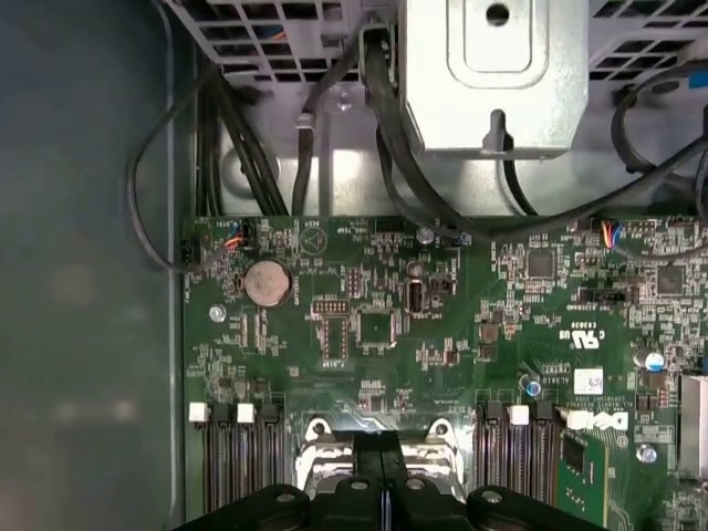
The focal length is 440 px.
What distance separates the motherboard located at (365, 321) from the camera? I need it in centimetres. Reply in plain English.
I'd estimate 20.0 cm.

What distance separates point (122, 191) from the camera? I need it in centimetres. Reply in plain English.
I'd estimate 15.7 cm.

What distance separates point (707, 201) from the camera? I need it in centimetres. Reply in plain English.
I'd estimate 19.1 cm.

What distance separates point (268, 324) from the camera? I need it in centimetres. Reply in plain English.
I'd estimate 20.1 cm.

What distance separates point (250, 228) from the camera? I need it in centimetres. Reply in plain English.
I'd estimate 18.7 cm.

